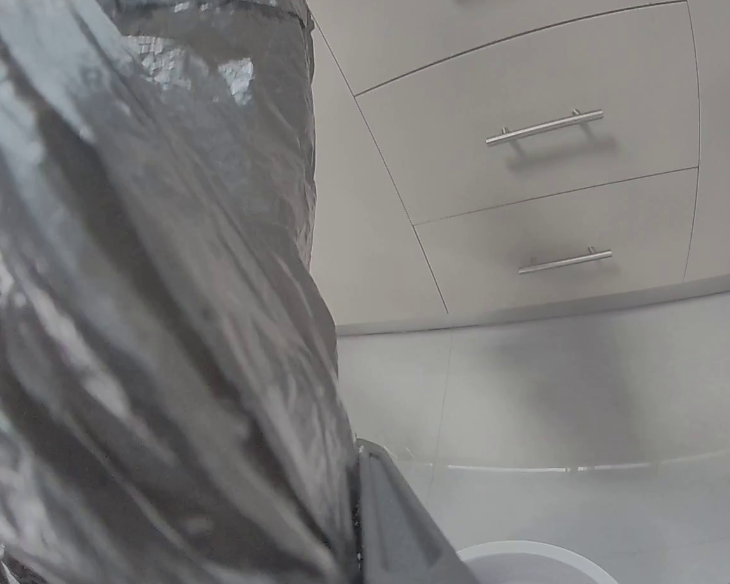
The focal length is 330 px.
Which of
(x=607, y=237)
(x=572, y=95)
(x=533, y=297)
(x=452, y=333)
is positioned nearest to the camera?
(x=572, y=95)

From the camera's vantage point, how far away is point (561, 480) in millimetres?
447

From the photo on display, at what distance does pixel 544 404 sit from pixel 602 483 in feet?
0.57

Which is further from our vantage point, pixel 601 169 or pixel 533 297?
pixel 533 297

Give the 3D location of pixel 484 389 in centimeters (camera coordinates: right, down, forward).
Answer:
(24.0, 19.6, 63.5)

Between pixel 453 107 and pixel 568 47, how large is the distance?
0.533 feet

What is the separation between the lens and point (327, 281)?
0.70 m

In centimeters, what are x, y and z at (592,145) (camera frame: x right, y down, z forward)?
(30.5, -18.7, 36.2)

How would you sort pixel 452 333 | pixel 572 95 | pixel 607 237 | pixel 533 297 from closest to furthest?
pixel 572 95 < pixel 607 237 < pixel 533 297 < pixel 452 333

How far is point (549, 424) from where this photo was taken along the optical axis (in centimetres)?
52.4

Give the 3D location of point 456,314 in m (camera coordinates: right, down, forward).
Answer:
(0.205, 0.052, 0.730)

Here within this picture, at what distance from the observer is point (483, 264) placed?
0.56m

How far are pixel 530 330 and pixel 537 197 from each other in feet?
1.12

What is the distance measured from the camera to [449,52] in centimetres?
33.6

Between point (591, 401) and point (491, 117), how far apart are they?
19.69 inches

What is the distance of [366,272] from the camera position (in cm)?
64.4

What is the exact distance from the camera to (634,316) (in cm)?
57.2

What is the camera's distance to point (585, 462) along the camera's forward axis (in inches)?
17.55

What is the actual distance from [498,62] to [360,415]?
27.30 inches

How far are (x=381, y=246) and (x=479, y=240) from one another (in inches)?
6.80

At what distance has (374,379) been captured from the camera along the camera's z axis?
0.78 meters

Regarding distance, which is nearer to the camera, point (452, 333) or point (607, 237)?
point (607, 237)

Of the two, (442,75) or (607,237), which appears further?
(607,237)
